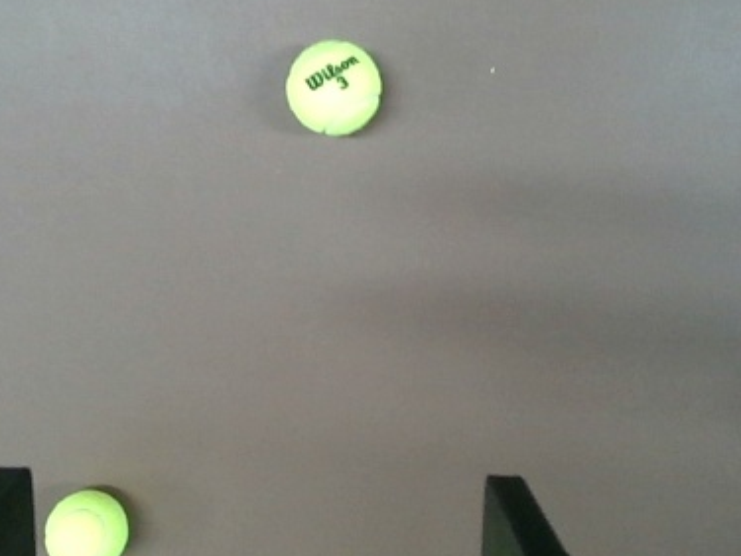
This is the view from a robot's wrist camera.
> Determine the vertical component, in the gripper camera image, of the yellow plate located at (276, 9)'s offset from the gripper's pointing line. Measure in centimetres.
can't see any yellow plate
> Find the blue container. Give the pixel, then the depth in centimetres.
blue container not visible
> Looking at this frame, how far are the fingertips from the Wilson-marked ball? Measure in centimetres.
40.3
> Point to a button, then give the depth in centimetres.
not found
